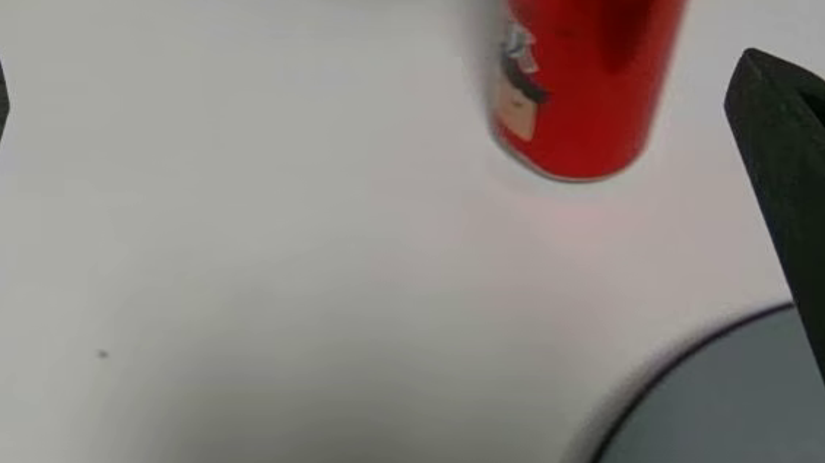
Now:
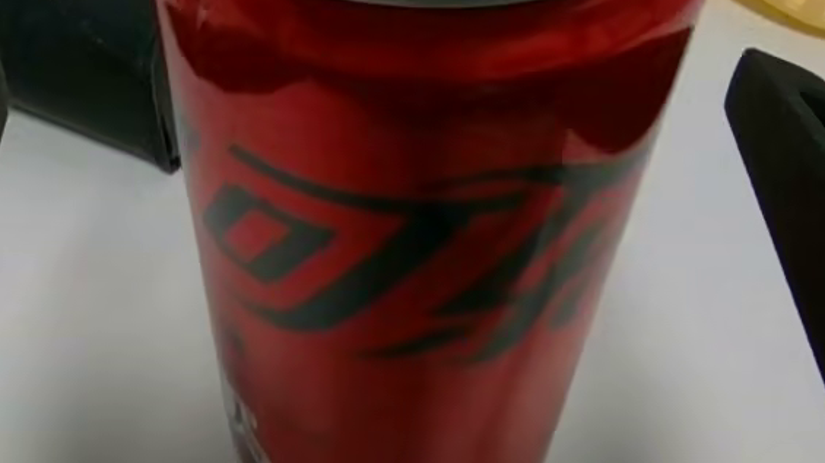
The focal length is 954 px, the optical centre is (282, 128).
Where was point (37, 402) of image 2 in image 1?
[354, 107]
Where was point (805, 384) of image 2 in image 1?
hidden
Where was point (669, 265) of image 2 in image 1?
[733, 41]
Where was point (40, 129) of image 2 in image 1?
out of view
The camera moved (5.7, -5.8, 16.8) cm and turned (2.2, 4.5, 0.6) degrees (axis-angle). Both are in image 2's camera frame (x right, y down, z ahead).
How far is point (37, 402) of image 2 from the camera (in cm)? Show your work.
Same point in image 1: (354, 107)
Lens distortion: small
With the camera's turn undone = (354, 107) rotated by (-2.2, -4.5, -0.6) degrees = (279, 143)
Disparity in y = 143 − 402 = -259 px
Pixels from centre = 143 − 128 = 15 px
Depth = (focal length × move down − pixels from centre × move ahead) / disparity = (954 × (-5.8) − 15 × 16.8) / (-259) = (-5533.2 − 252) / (-259) = -5785.2 / (-259) = 22.3 cm
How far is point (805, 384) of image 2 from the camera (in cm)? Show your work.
Same point in image 1: hidden, so can't triangulate
Estimated depth ≈ 22.1 cm
